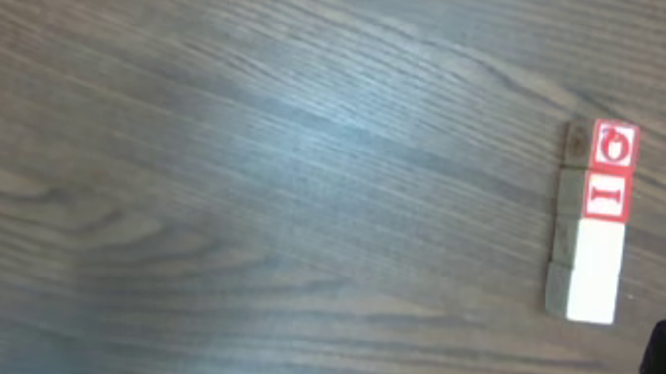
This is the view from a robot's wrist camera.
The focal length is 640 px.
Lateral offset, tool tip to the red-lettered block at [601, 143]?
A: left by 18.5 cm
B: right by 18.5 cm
B
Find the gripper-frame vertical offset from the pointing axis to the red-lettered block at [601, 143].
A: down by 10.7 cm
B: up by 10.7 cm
A
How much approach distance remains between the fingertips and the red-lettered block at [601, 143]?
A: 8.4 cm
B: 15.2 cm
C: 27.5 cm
C
